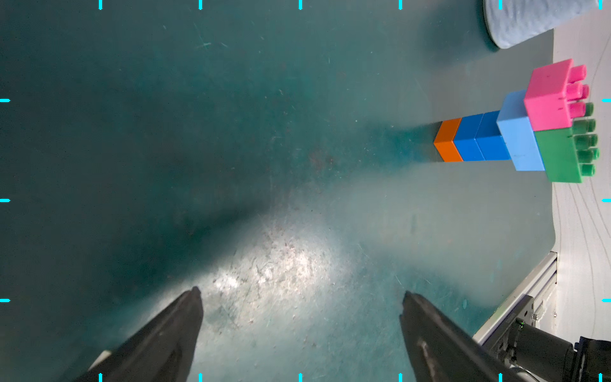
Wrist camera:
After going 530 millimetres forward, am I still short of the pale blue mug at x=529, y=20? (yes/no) no
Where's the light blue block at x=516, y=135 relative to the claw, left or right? right
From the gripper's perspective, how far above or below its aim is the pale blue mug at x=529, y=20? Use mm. 137 up
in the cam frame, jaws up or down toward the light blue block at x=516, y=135 up
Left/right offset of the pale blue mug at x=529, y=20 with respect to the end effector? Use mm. 265 right
